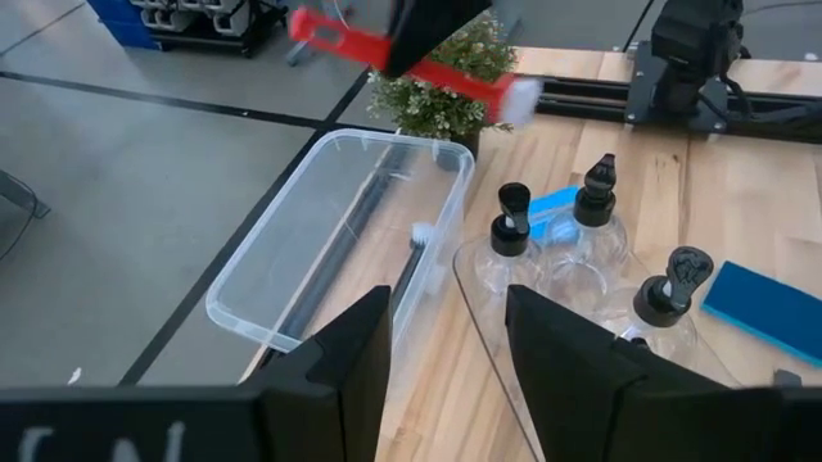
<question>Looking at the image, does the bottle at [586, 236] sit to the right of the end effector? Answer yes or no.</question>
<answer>Yes.</answer>
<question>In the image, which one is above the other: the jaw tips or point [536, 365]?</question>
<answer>The jaw tips.</answer>
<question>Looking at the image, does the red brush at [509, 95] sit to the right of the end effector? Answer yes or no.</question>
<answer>Yes.</answer>
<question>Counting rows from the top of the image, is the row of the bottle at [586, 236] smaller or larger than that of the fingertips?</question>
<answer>Smaller.</answer>
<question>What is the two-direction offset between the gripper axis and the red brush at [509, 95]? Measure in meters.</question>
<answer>right 0.060, up 0.048</answer>
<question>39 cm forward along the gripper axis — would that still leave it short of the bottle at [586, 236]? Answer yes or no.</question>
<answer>No.</answer>
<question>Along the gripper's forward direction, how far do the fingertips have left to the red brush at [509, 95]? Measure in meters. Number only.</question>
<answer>0.233</answer>
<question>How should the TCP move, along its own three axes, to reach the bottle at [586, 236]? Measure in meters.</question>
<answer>right 0.134, down 0.066, forward 0.233</answer>
